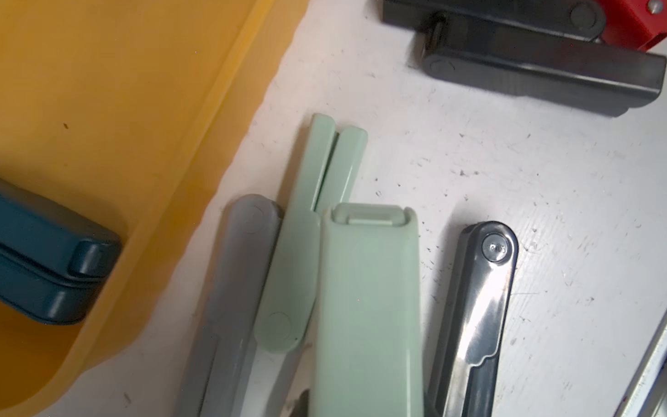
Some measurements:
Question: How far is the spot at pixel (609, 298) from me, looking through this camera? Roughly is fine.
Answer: about 19 centimetres

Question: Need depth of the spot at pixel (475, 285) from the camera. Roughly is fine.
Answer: about 17 centimetres

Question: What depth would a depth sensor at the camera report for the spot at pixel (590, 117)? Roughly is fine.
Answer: about 20 centimetres

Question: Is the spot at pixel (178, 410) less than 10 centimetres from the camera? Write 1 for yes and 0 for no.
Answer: 0

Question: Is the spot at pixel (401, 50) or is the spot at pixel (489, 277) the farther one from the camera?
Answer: the spot at pixel (401, 50)

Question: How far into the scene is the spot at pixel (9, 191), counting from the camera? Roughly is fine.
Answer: about 22 centimetres

